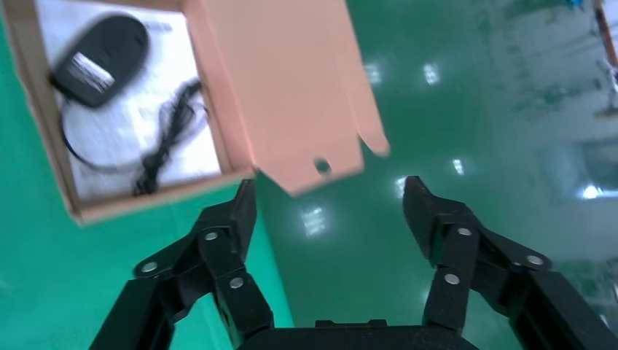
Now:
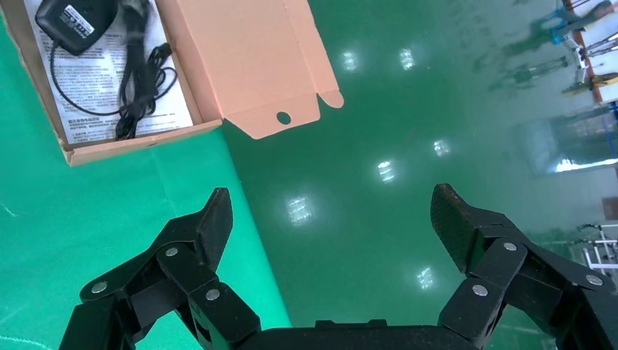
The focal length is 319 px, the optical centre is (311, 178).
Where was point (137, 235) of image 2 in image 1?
hidden
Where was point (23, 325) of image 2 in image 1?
out of view
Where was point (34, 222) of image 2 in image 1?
[34, 298]
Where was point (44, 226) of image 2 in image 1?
[46, 302]
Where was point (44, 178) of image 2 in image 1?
[49, 243]
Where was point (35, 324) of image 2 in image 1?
out of view
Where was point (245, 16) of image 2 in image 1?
[284, 48]
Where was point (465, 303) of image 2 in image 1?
on the gripper
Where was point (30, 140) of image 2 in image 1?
[37, 197]
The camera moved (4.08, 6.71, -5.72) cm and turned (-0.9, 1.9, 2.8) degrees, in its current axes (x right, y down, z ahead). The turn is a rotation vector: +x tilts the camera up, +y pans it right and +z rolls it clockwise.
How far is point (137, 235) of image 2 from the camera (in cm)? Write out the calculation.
Same point in image 1: hidden, so can't triangulate
Depth by eye ≈ 38.5 cm
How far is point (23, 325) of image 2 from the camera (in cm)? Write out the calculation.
Same point in image 1: out of view, so can't triangulate
Depth by eye ≈ 30.9 cm
